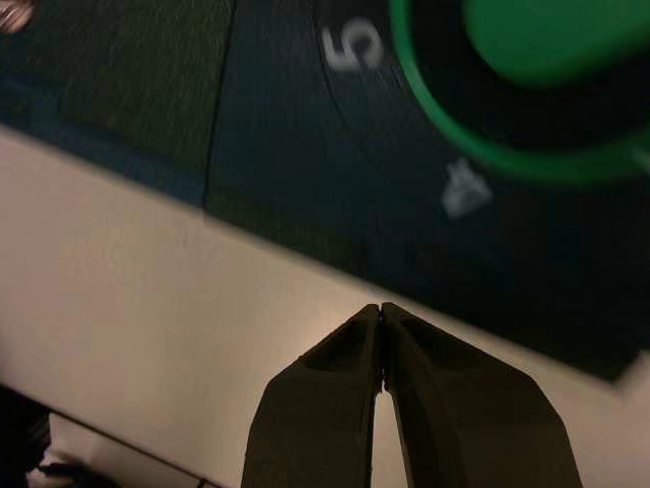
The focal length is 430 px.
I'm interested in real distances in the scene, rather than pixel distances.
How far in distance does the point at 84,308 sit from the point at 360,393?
24.3cm

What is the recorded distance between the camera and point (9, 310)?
294 millimetres

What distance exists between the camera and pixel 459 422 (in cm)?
6.9

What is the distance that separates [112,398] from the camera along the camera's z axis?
11.89 inches

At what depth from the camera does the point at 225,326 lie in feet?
0.790

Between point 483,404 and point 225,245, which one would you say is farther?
point 225,245

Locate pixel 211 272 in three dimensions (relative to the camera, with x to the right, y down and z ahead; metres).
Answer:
(-0.058, 0.015, 0.227)

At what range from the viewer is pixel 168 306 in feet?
0.813

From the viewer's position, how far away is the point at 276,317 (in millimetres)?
226

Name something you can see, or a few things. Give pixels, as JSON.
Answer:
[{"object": "green dial", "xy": [579, 61]}]

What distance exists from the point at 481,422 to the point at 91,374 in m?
0.296

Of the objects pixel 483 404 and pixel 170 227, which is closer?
pixel 483 404

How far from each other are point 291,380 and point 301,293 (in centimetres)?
12.9

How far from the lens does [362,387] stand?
82 mm

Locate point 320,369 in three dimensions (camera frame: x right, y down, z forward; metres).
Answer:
(-0.001, 0.026, 0.091)

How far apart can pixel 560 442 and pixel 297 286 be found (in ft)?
0.510

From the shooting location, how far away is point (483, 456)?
6.8 cm
